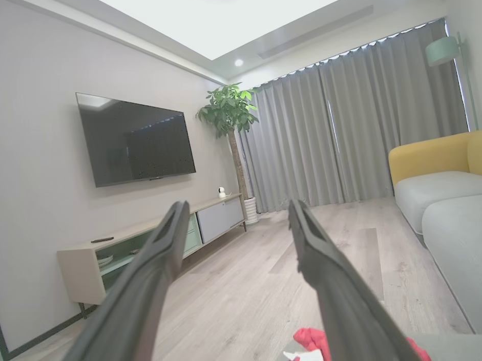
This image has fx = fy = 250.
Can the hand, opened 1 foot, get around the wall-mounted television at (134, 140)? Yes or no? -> No
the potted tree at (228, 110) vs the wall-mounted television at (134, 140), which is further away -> The potted tree
